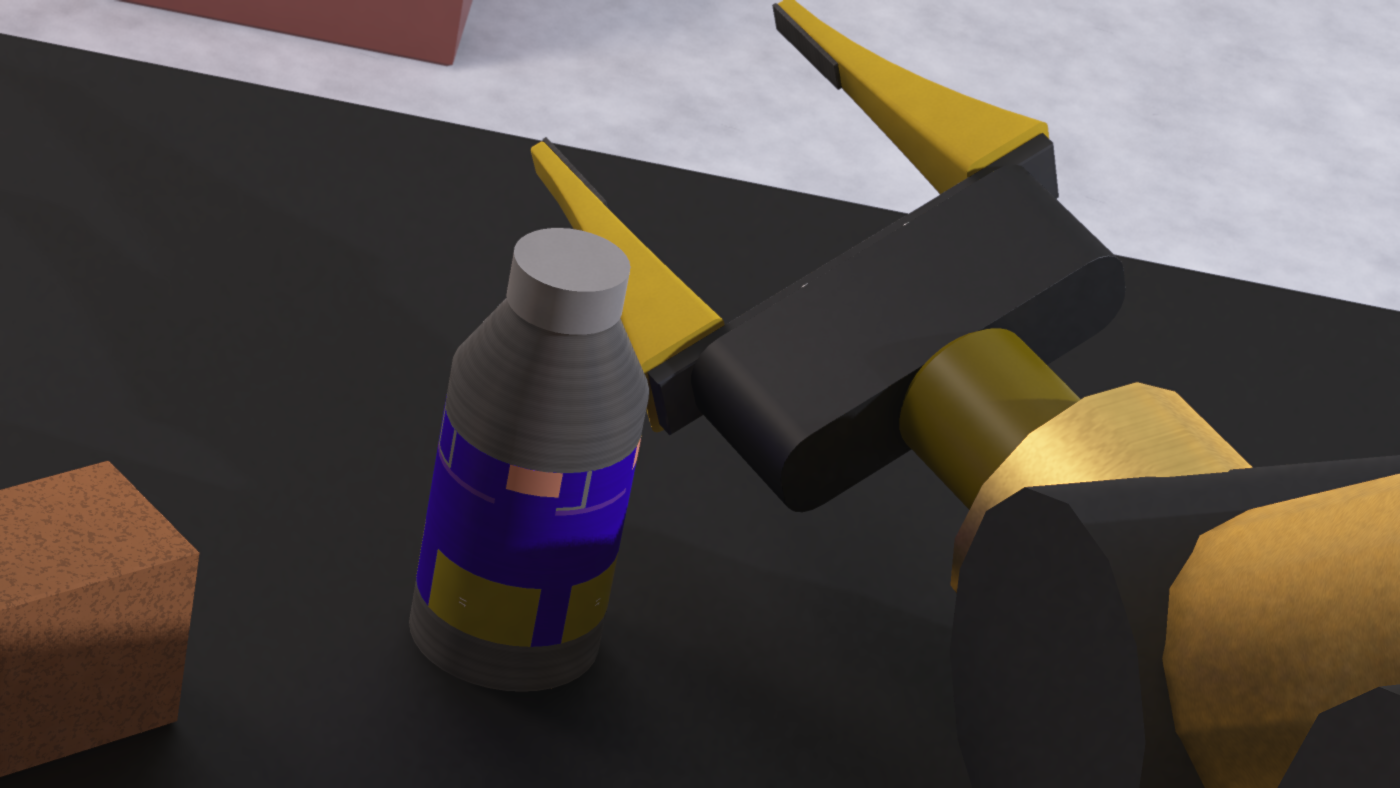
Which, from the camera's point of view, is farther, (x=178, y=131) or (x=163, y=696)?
(x=178, y=131)

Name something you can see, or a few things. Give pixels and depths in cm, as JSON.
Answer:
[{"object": "bottle", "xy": [533, 473], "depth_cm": 109.9}]

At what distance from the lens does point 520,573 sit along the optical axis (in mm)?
1116

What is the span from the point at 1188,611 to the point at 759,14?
74.81 inches

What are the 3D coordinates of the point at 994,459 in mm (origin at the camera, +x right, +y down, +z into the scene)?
(77, 17, 1121)

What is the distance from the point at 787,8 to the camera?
4.092 feet

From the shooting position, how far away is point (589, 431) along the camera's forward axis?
1095mm

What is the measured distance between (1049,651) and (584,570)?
0.132 meters

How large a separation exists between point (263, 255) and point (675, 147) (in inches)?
56.37

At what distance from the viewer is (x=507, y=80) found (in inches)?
108.39

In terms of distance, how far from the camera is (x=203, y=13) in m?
2.747

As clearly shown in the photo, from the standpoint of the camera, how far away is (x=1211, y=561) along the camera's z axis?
1.016 metres

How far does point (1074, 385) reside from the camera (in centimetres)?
131.3

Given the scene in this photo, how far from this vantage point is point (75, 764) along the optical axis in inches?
42.59

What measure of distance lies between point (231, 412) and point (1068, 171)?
1.607 meters

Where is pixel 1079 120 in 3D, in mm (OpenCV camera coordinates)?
(251, -181, 2840)
